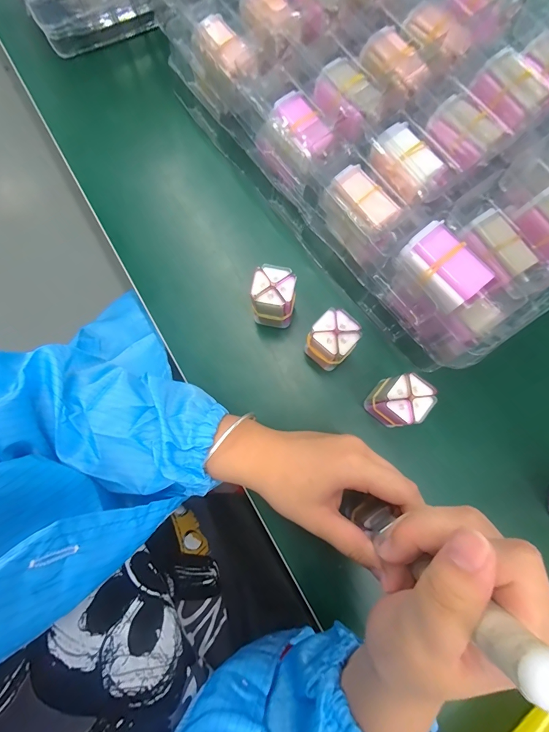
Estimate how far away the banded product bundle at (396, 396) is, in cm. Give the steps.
Edges: (364, 400), (437, 400)
Physical span ≈ 6.0 cm
Span in pixels = 437 - 364 = 73 px
Focal length ≈ 350 px
Distance = focal length × physical span / span in pixels = 350 × 6.0 / 73 = 28.8 cm
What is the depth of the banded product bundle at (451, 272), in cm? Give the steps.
Edges: (413, 236), (472, 297)
Physical span ≈ 6.0 cm
Span in pixels = √((472 - 413)² + (297 - 236)²) = 85 px
Distance = focal length × physical span / span in pixels = 350 × 6.0 / 85 = 24.7 cm
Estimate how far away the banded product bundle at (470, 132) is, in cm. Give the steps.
Edges: (438, 106), (486, 154)
Physical span ≈ 5.7 cm
Span in pixels = √((486 - 438)² + (154 - 106)²) = 68 px
Distance = focal length × physical span / span in pixels = 350 × 5.7 / 68 = 29.3 cm
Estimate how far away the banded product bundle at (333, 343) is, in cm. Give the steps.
Edges: (351, 316), (312, 361)
Physical span ≈ 5.1 cm
Span in pixels = √((351 - 312)² + (361 - 316)²) = 60 px
Distance = focal length × physical span / span in pixels = 350 × 5.1 / 60 = 29.7 cm
